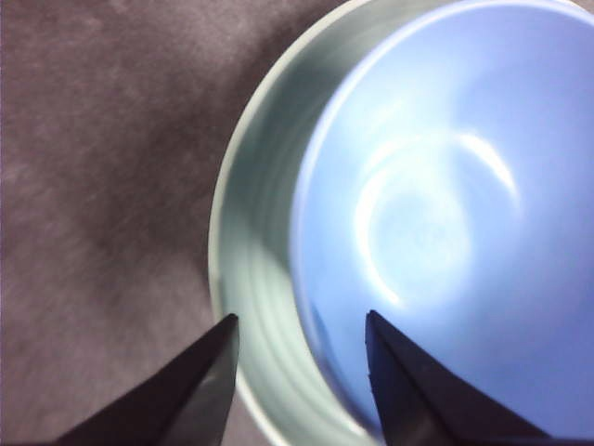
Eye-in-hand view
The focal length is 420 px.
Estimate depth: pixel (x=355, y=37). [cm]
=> 14.9 cm
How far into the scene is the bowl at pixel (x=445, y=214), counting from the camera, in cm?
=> 17.0 cm
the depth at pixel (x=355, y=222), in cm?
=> 16.0 cm
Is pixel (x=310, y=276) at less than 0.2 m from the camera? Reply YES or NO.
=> YES
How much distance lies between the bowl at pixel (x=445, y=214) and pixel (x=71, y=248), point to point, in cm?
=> 14.1 cm
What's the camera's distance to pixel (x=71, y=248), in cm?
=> 14.9 cm
